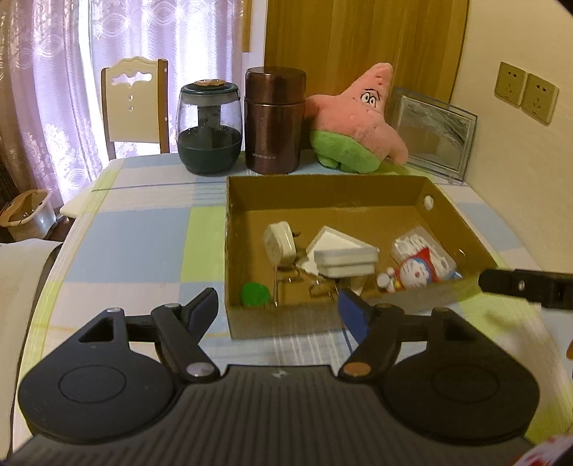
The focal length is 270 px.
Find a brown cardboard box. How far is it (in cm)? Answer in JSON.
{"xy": [375, 209], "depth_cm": 43.3}
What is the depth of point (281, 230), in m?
0.313
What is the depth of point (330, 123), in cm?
46.9
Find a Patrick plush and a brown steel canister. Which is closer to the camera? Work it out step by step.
Patrick plush: at (351, 136), depth ~ 45.6 cm
Brown steel canister: at (273, 89), depth ~ 40.3 cm
Comparison: 40.3 < 45.6
Closer to the camera: brown steel canister
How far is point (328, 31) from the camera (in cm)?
42.5
